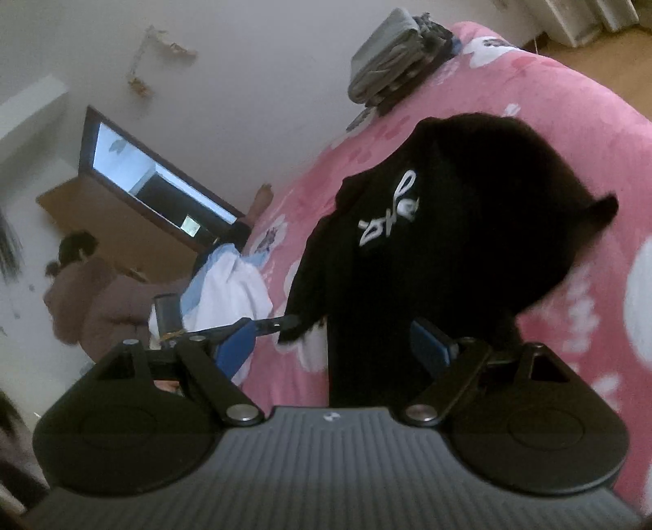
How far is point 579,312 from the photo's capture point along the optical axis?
133 mm

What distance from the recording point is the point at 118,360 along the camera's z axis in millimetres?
74

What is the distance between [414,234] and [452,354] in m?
0.209

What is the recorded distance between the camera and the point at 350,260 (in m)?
0.377

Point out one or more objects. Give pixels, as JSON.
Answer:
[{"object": "dark-framed mirror", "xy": [159, 184]}]

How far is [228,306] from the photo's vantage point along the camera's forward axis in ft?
1.770

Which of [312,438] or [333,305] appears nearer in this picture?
[312,438]

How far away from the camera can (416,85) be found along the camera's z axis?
0.543 m

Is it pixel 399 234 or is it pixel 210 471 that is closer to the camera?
pixel 210 471

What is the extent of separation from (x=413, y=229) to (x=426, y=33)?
48.3cm

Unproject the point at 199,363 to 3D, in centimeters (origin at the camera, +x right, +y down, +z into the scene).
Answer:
(-3.8, 2.7, 7.9)

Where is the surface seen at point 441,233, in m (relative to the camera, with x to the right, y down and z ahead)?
(0.097, -0.033, 0.254)

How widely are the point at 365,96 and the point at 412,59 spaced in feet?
0.457

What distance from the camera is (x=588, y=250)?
0.143 m

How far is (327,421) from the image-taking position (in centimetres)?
5.7

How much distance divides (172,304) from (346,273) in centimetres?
21.5

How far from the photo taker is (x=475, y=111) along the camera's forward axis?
0.320 meters
